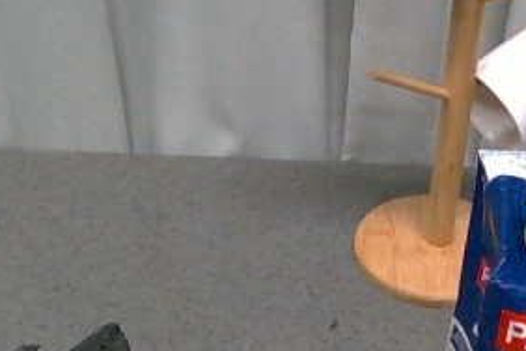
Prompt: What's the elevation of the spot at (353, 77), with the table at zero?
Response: About 91 mm

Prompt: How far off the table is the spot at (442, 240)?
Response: About 17 mm

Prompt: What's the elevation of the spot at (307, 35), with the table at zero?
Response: About 122 mm

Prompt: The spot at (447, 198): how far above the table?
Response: About 55 mm

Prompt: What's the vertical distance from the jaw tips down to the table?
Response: About 279 mm

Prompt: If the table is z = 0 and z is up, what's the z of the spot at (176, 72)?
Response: About 78 mm

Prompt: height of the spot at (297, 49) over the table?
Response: About 110 mm

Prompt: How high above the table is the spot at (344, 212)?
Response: About 0 mm

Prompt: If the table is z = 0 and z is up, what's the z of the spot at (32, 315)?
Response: About 0 mm

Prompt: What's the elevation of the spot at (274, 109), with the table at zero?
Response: About 51 mm

